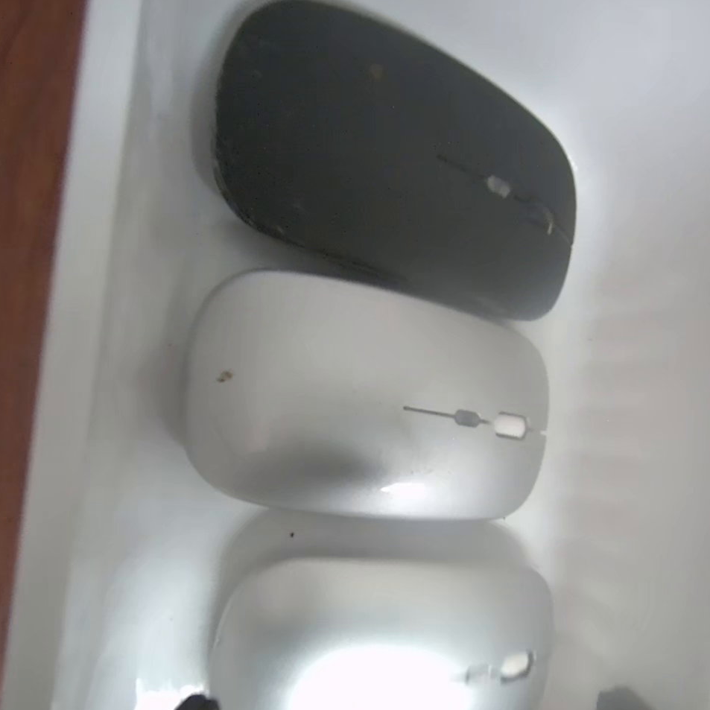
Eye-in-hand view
Query: If you crop this photo from the top edge downward, is the black mouse at pixel [381, 159] the last of the two to be cut away, compared with the white mouse at pixel [366, 401]?
Result: no
Query: After turning the picture upside down, would the black mouse at pixel [381, 159] end up nearer the top edge than the white mouse at pixel [366, 401]?
Result: no
